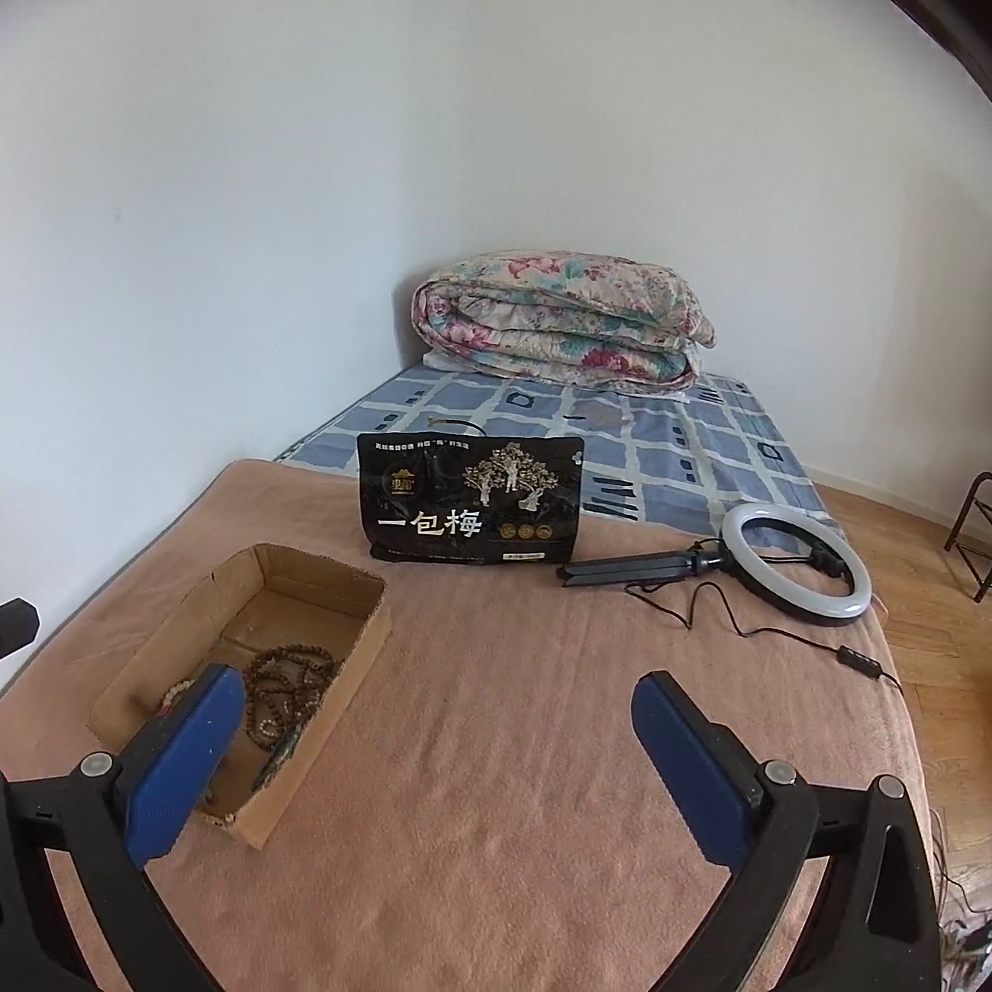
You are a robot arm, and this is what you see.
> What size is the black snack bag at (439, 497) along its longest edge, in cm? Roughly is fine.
Approximately 23 cm.
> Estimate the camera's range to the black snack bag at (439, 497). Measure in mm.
Depth: 498 mm.
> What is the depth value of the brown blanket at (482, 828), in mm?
287 mm or so.
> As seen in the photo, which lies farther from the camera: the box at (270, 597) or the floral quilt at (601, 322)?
The floral quilt is further.
